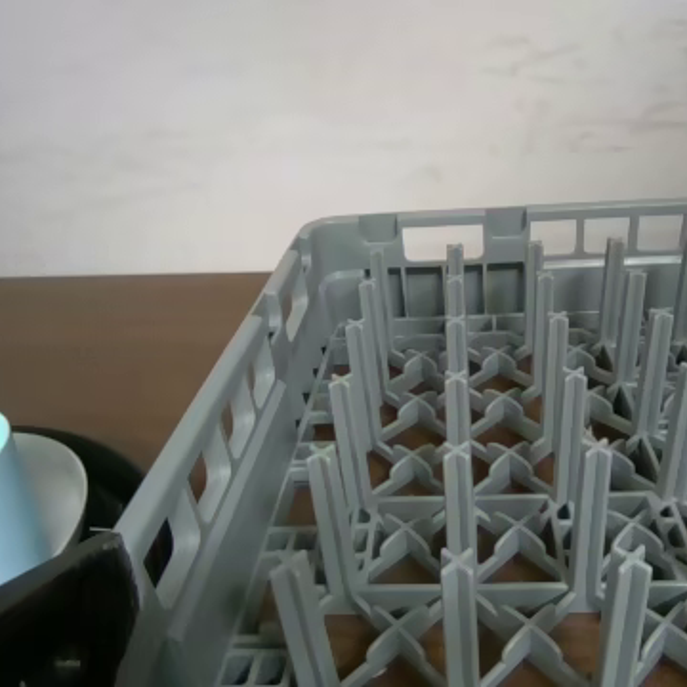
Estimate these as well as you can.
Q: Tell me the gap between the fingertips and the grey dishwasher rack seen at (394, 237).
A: 15.5 in
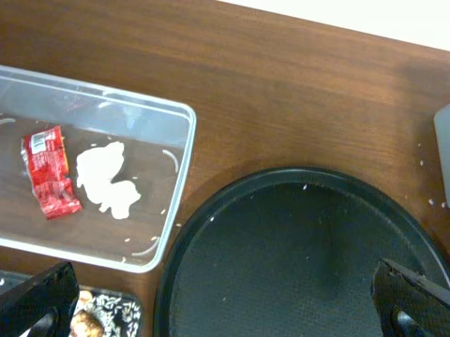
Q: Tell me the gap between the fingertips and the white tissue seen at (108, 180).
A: 12.8 in
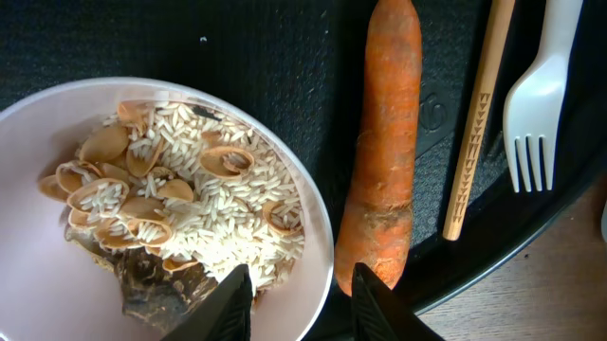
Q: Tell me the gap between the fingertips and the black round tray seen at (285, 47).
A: 3.5 in
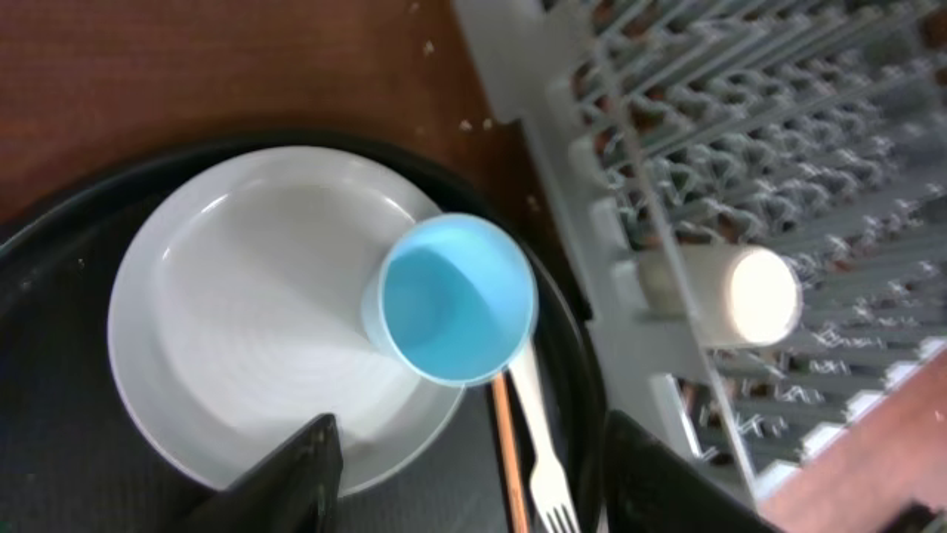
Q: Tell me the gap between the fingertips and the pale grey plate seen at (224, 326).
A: 8.2 in
